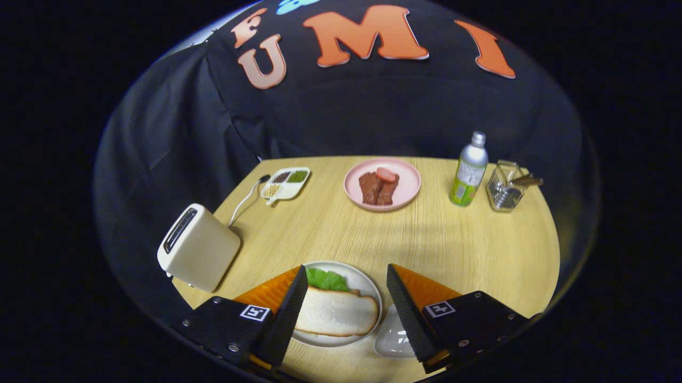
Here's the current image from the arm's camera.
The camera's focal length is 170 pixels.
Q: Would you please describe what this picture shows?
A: A two-jawed gripper reaches over a wooden table set with a plate of bread and lettuce, a toaster, a plate of meat-like food, a bottle, a clear container and a small divided tray, with a dark cloth and large letters behind.
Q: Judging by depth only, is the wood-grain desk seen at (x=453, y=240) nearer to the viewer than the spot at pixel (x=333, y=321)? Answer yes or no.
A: no
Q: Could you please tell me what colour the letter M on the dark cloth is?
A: The letter M is orange.
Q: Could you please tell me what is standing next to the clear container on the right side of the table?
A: A bottle with a green lower part is standing next to the clear container.
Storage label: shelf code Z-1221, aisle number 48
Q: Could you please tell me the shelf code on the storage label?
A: The shelf code is Z-1221.
